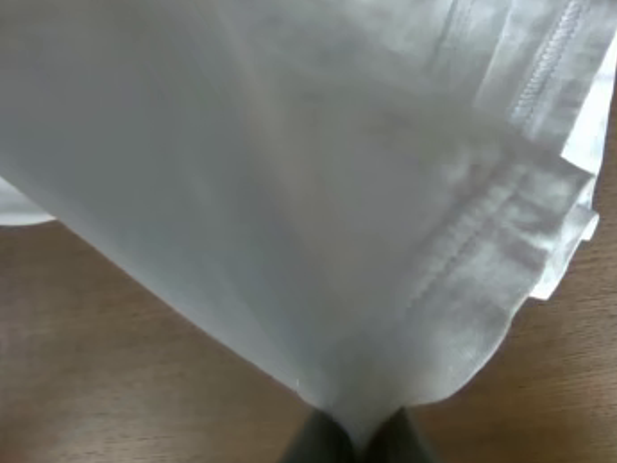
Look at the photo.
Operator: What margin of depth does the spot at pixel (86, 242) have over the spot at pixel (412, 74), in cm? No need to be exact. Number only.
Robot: 6
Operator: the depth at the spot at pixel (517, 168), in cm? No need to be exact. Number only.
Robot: 21
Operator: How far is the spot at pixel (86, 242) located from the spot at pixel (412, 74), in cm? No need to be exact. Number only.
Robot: 17
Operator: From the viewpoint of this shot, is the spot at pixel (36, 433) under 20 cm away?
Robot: No.
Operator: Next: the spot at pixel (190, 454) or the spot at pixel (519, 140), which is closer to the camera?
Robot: spot at pixel (519, 140)
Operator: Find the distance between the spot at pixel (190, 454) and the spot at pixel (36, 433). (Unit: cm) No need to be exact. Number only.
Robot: 8
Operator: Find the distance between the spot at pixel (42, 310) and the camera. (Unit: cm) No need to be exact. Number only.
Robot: 29
